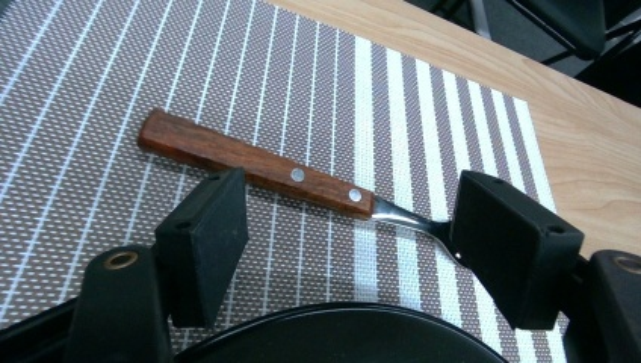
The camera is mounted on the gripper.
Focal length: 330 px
the dark wooden handle @ (183, 141) - width (mm)	14
the dark wooden handle @ (183, 141) real-world length (mm)	97
